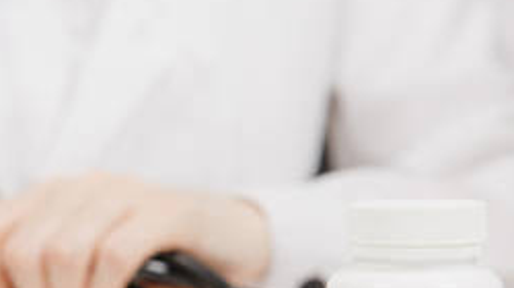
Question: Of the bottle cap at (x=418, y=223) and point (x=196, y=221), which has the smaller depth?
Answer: The bottle cap at (x=418, y=223).

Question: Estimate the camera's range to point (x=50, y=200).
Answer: 33.3 inches.

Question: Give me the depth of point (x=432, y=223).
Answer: 23.1 inches.

